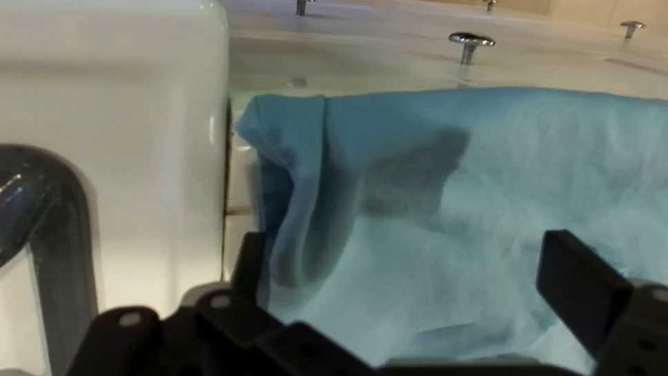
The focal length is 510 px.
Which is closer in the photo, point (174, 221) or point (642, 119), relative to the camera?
point (174, 221)

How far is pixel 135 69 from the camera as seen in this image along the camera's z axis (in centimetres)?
14.9

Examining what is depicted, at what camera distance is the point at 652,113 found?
0.721 feet

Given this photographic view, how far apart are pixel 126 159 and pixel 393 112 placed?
0.290 feet

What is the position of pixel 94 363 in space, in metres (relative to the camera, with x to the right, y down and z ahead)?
(-0.044, 0.033, 0.092)

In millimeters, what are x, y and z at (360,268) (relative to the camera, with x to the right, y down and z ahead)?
(9, 29, 185)

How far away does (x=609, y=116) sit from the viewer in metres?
0.211

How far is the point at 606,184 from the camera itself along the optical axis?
0.230 meters

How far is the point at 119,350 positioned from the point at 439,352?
0.141 meters

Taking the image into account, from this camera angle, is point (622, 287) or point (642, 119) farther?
point (642, 119)

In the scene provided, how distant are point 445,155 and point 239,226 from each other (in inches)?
3.13

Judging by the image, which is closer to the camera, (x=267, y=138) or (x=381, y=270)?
(x=267, y=138)

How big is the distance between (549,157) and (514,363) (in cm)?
13.0

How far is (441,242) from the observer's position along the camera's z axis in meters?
0.199

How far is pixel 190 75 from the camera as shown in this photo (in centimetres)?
15.5

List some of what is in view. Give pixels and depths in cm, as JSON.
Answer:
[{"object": "stove", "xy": [156, 142], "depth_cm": 16.1}]

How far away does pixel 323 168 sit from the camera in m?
0.158

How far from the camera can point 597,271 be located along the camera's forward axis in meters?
0.132
